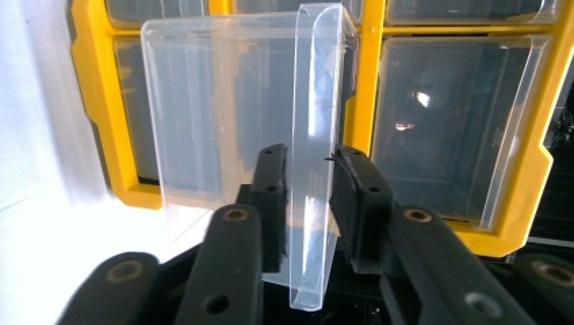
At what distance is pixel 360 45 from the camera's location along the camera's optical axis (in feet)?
0.57

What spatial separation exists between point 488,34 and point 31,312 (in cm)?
33.8

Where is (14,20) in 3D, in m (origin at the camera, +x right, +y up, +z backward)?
(-0.164, 0.085, -0.177)

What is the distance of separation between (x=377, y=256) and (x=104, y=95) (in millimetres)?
221

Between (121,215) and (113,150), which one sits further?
(121,215)

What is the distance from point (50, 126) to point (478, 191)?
291mm

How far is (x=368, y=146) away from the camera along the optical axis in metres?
0.19

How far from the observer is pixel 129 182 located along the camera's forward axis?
0.801ft

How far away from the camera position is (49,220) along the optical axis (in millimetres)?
206

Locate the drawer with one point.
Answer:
[224, 102]

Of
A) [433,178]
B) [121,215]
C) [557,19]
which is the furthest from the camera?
[121,215]

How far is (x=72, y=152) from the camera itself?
219 millimetres

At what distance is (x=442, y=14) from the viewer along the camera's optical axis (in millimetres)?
166

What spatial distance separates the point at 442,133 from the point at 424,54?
0.05 m

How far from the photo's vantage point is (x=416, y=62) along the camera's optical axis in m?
0.18

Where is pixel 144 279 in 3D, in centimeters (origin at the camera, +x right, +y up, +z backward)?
(-2.7, -2.3, -5.6)

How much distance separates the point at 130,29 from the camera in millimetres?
208

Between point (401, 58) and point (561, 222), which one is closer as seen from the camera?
point (401, 58)
